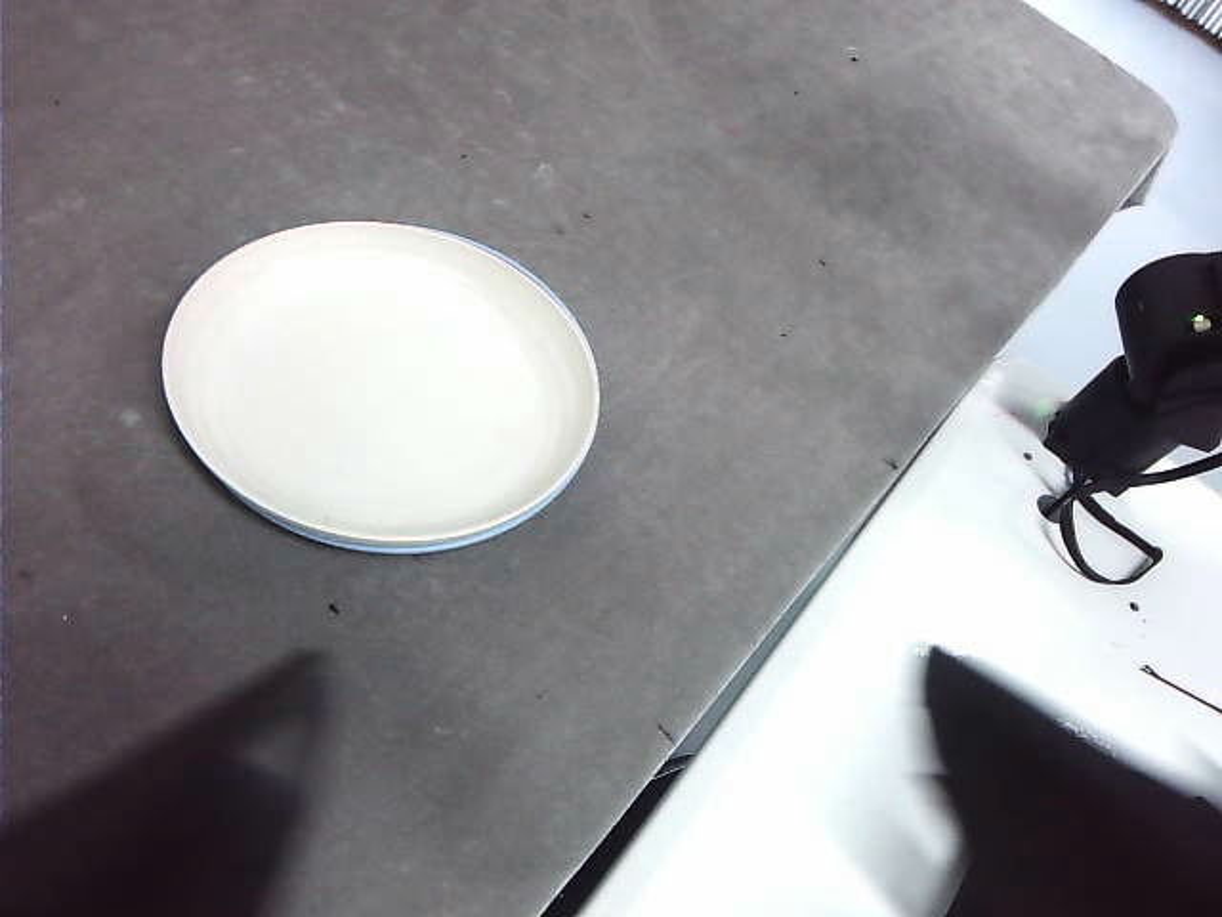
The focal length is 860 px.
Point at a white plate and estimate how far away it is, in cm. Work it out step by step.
Position in the image: (379, 384)
Opposite edges: (163, 387), (598, 387)
Apparent span = 598 - 163 = 435 px
Real span ≈ 21.1 cm
Depth = focal length * real span / apparent span = 860 * 21.1 / 435 = 41.7 cm
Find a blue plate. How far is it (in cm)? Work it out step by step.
Position in the image: (390, 545)
Opposite edges: (163, 387), (598, 387)
Apparent span = 598 - 163 = 435 px
Real span ≈ 21.1 cm
Depth = focal length * real span / apparent span = 860 * 21.1 / 435 = 41.7 cm
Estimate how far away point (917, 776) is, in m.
0.41
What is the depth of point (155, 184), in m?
0.48
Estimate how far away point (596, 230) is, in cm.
55.1
